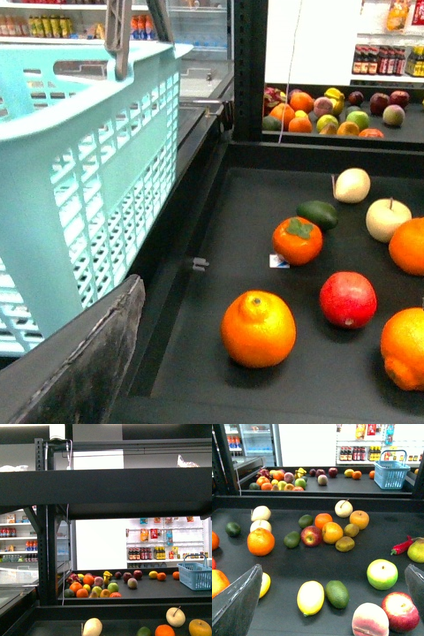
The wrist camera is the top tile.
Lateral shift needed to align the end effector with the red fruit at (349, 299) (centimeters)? right: 12.7cm
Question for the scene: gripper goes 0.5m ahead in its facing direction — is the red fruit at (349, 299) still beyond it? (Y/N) N
